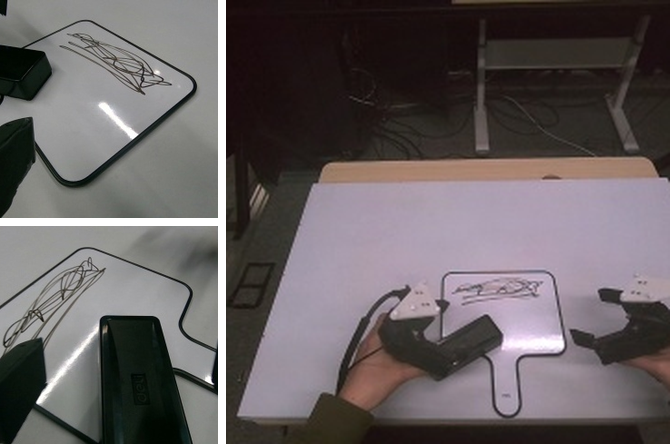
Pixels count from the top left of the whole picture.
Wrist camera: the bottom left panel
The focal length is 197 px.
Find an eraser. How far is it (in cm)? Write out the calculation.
Position in the image: (142, 380)
Edge pixels: (101, 380), (173, 379)
Size in pixels = √((173 - 101)² + (380 - 379)²) = 72 px
Physical size ≈ 4.6 cm
Depth = focal length · physical size / size in pixels = 197 · 4.6 / 72 = 12.6 cm
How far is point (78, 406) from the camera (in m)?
0.140
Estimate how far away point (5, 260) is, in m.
0.247
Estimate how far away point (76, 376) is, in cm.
15.4
